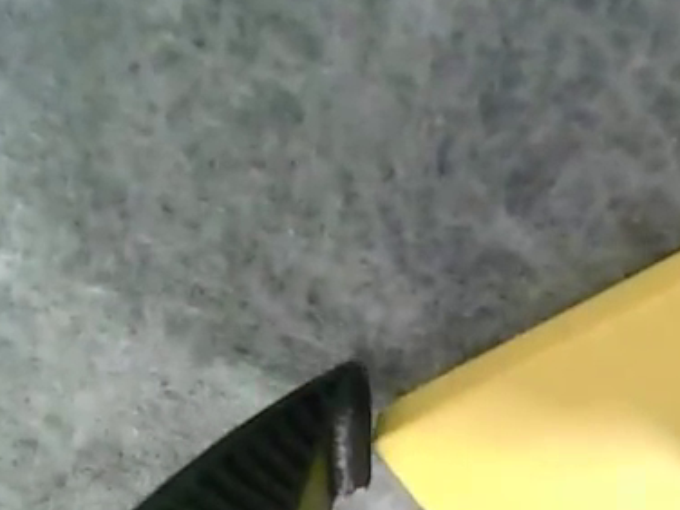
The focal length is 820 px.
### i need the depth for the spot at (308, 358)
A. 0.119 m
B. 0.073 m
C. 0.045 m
A

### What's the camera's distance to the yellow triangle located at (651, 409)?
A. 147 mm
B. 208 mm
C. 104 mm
C

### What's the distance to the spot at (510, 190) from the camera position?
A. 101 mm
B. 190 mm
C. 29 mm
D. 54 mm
A

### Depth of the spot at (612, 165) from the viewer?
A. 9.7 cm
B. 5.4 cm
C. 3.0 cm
A

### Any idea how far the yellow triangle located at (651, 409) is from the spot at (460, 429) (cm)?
2.5 cm

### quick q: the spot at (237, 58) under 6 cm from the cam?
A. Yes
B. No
B

